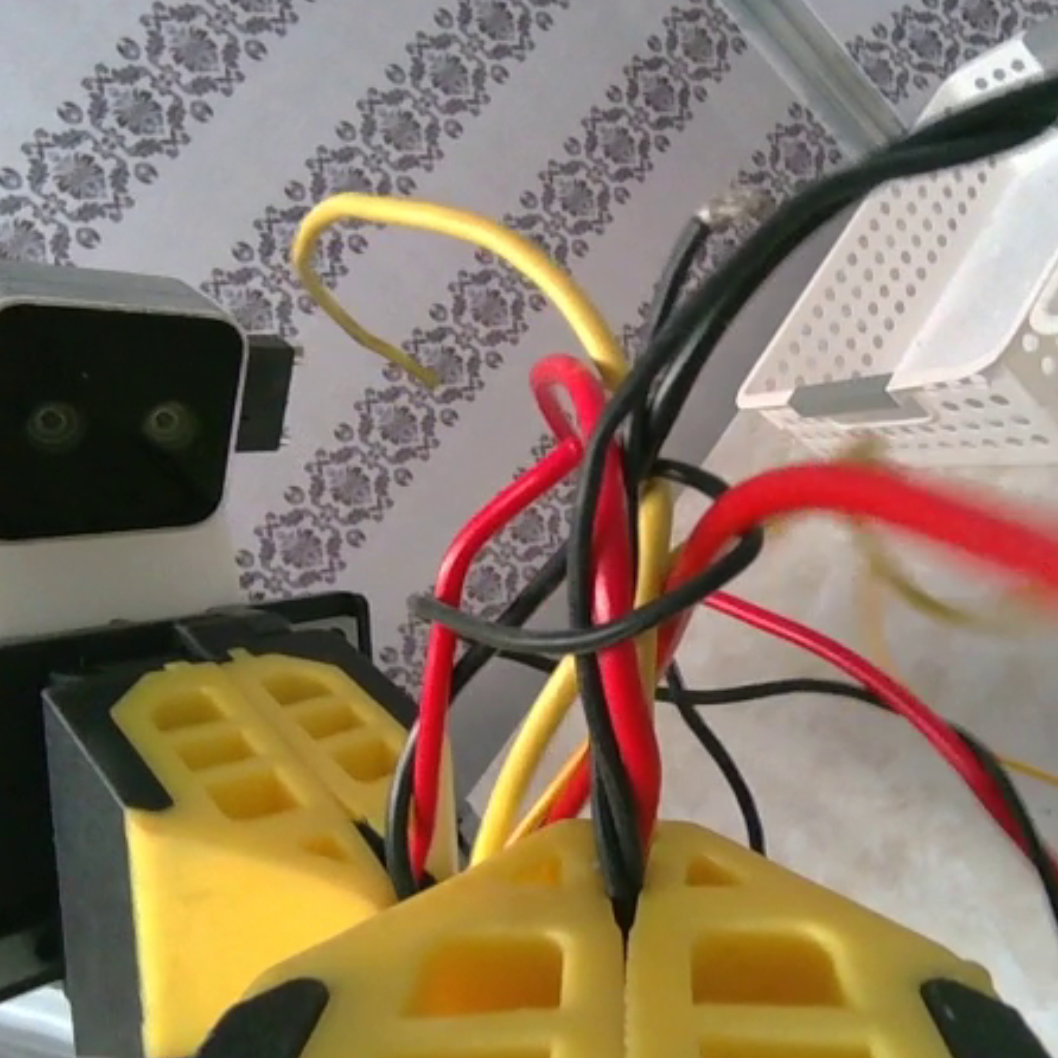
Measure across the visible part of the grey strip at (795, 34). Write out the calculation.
Actual size: about 5.2 cm
Endpoints: (766, 59), (814, 18)
Size in the image = sqrt((814 - 766)^2 + (59 - 18)^2) = 63 px
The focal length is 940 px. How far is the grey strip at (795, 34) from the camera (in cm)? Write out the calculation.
Distance from the camera = focal length * actual size / size in the image = 940 * 5.2 / 63 = 77.6 cm
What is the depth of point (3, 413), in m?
0.145
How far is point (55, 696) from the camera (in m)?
0.140
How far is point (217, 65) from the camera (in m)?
0.650
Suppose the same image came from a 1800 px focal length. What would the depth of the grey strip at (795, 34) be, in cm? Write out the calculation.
Distance from the camera = focal length * actual size / size in the image = 1800 * 5.2 / 63 = 148.6 cm
